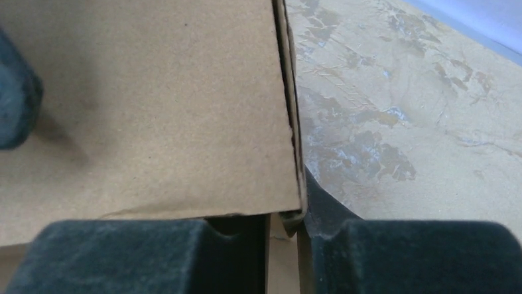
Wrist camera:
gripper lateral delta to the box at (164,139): Left: 23 millimetres
